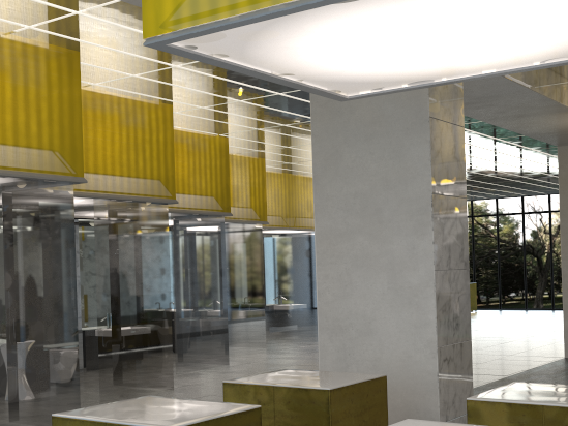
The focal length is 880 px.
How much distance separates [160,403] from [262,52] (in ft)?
11.3

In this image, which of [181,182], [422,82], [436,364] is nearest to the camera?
[422,82]

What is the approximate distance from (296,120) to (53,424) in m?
14.9

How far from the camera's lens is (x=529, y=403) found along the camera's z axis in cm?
900

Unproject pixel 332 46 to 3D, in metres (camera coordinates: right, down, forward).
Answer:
(0.34, -1.29, 7.41)

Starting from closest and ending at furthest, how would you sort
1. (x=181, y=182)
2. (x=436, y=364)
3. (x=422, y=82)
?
(x=422, y=82)
(x=436, y=364)
(x=181, y=182)

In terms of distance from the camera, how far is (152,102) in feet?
59.1

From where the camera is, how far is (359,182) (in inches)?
517

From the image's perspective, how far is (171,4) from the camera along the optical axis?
6.60m

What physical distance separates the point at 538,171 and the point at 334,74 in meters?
30.9

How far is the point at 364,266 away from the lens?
13.1m

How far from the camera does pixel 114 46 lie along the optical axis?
13.5m

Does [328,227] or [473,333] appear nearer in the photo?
[328,227]

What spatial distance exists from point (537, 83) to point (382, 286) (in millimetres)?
6286

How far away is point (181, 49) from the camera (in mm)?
6951

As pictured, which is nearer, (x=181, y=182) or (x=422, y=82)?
(x=422, y=82)

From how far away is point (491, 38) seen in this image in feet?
25.2

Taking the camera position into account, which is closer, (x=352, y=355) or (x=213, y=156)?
(x=352, y=355)

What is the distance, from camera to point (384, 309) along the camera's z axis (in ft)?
42.3

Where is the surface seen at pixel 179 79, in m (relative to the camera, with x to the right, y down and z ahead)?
(-1.82, -2.41, 16.24)

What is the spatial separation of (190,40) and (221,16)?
1.55ft

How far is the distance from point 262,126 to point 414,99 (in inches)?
386

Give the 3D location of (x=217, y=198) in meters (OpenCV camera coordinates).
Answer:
(-1.64, -0.39, 23.08)
